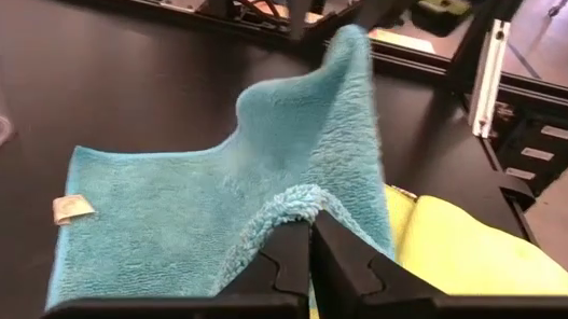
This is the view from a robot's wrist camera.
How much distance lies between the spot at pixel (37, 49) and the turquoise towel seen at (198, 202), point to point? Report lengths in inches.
11.9 in
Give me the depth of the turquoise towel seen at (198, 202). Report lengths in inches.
10.6 in
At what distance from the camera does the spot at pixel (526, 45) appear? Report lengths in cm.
325.8 cm
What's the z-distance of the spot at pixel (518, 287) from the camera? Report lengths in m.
0.257 m
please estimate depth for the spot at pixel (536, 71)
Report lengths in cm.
283.2 cm
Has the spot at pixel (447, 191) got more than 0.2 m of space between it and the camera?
yes
